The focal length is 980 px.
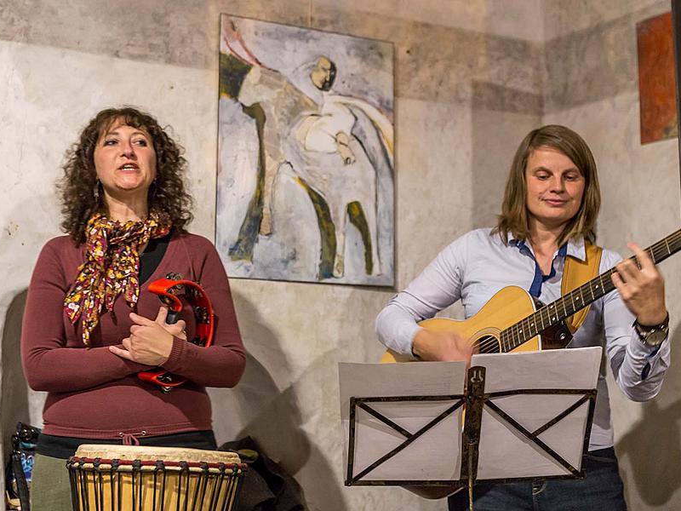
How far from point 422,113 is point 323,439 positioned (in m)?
1.51

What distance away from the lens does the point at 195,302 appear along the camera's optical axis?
2991 millimetres

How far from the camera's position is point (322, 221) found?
13.4 feet

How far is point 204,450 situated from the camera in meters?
2.78

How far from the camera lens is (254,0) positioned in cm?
409

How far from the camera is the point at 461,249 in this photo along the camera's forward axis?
3118 mm

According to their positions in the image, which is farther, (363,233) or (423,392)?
(363,233)

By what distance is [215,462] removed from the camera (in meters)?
2.59

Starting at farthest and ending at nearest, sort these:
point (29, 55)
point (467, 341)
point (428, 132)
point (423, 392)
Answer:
point (428, 132) > point (29, 55) > point (467, 341) > point (423, 392)

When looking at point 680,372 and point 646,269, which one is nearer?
point 646,269

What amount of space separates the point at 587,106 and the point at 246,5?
1.60m

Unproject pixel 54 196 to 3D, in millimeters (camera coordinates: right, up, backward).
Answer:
(-1059, 219, -3647)

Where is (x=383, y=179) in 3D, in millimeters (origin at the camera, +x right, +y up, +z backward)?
(186, 329, -4246)

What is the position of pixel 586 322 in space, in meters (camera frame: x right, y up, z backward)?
(0.71, -0.19, -2.84)

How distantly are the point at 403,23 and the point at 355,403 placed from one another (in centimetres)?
251

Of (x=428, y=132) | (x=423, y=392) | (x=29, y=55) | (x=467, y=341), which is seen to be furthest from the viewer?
(x=428, y=132)

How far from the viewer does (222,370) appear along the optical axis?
115 inches

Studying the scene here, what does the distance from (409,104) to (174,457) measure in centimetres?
233

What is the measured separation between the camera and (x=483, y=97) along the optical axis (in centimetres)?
456

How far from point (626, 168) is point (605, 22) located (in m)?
0.68

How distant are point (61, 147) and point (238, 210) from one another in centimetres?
72

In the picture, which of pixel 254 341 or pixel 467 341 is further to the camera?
pixel 254 341

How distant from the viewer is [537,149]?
3049mm
